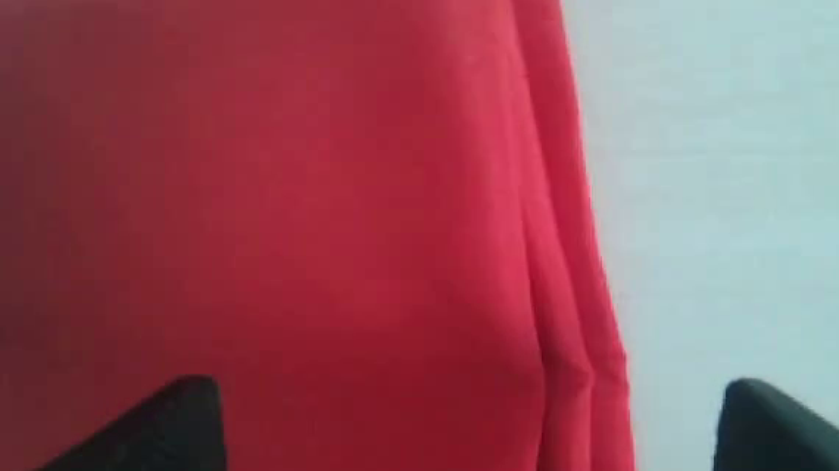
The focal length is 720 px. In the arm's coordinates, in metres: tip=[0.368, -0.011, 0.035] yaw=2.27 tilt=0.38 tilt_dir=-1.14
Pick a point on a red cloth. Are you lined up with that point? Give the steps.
Red cloth: at (292, 174)
Going straight down, the gripper lands at: (538, 342)
Error right in the image ≈ -0.060 m
Error up in the image ≈ 0.031 m
Image right, in the arm's axes = (cos(yaw), sin(yaw)) = (cos(2.27), sin(2.27)) = (-0.644, 0.765)
Image up, in the arm's axes = (-sin(yaw), cos(yaw)) = (-0.765, -0.644)
Move = error right × image right + error up × image up = -0.060 × (-0.644, 0.765) + 0.031 × (-0.765, -0.644) = (0.015, -0.066) m
New position = tip + move = (0.368, -0.011) + (0.015, -0.066) = (0.383, -0.077) m
Length of the move = √(0.015² + (-0.066)²) = 0.068 m
Lined up (within 0.02 m)? 0.068 ≥ 0.02, so no
